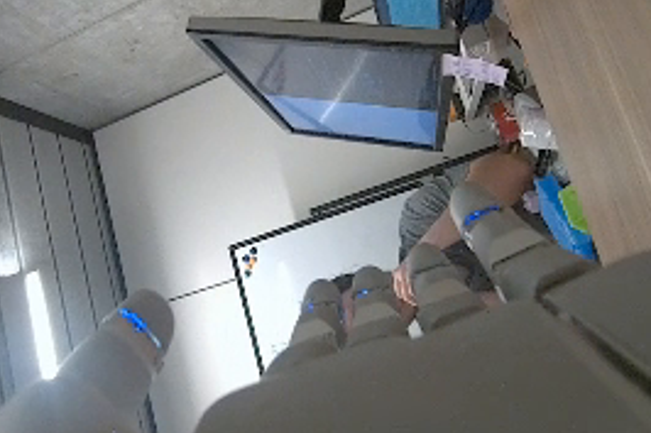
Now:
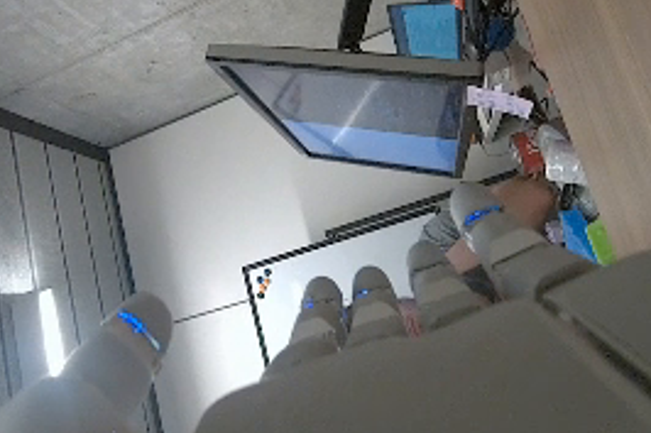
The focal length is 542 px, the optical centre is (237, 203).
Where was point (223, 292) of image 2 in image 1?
[210, 271]
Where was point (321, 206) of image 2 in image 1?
[306, 183]
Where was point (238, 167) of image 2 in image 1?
[223, 147]
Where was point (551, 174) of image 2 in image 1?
[526, 141]
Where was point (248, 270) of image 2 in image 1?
[234, 249]
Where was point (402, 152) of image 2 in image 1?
[384, 126]
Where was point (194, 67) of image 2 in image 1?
[178, 46]
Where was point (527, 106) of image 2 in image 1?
[501, 73]
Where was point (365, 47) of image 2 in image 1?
[347, 21]
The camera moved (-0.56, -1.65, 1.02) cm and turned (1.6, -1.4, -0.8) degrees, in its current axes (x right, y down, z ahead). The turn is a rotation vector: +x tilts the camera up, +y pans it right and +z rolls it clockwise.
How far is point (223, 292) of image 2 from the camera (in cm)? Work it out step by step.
In image 1: (210, 271)
Lens distortion: small, but non-square pixels can throw off triangulation
Estimated depth ≈ 254.7 cm
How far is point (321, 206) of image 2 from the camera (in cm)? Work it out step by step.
In image 1: (306, 183)
Lens distortion: small
With the camera's turn undone = (306, 183) rotated by (-1.6, 1.4, 0.8) degrees = (320, 199)
Parallax in y = 199 - 206 = -7 px, too small to triangulate
Estimated depth ≈ 249.1 cm
